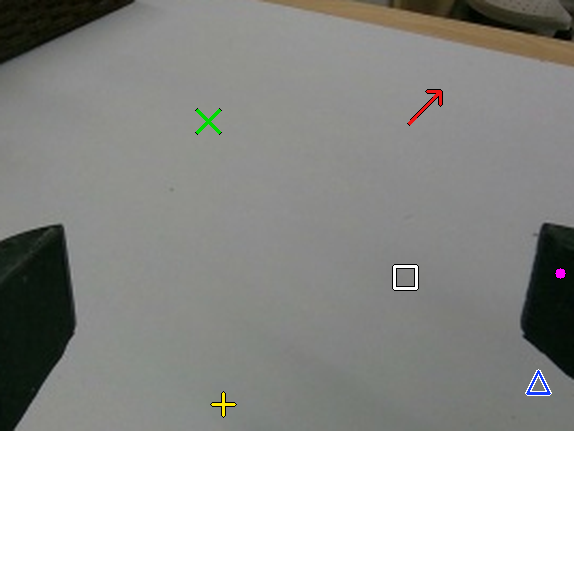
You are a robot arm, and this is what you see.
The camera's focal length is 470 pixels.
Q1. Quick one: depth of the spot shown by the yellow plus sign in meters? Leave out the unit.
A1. 0.188

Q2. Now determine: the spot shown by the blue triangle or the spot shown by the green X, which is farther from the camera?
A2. spot shown by the green X

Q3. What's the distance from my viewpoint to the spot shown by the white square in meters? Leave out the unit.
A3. 0.232

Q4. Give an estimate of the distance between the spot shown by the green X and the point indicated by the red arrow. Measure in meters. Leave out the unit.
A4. 0.174

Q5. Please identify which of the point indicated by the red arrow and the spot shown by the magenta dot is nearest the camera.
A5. spot shown by the magenta dot

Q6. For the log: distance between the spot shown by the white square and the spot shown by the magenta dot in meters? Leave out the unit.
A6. 0.155

